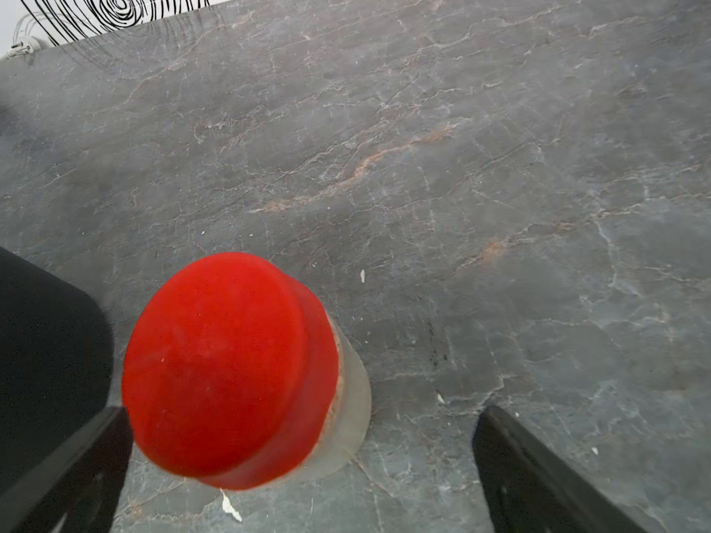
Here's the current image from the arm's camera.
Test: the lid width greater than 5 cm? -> yep
